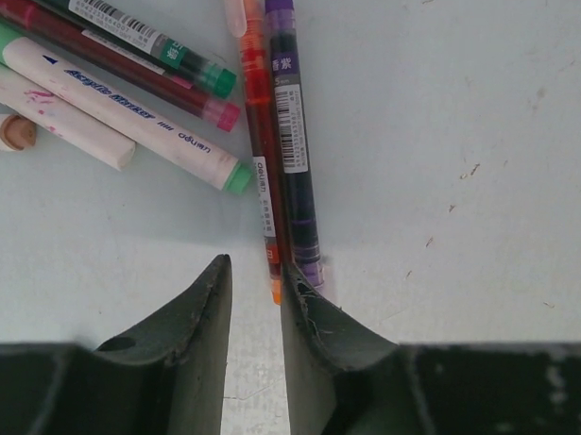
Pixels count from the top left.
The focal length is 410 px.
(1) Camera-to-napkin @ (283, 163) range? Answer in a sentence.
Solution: I can't spot any napkin.
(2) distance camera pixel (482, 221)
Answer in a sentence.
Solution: Its depth is about 161 mm.
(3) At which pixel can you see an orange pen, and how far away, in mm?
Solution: (260, 135), 143 mm
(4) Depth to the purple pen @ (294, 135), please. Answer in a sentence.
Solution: I'd say 142 mm.
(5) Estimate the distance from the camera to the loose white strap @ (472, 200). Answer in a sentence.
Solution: I don't see the loose white strap anywhere in the frame.
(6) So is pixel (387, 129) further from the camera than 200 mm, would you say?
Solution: no
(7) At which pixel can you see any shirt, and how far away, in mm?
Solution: I can't see the shirt here.
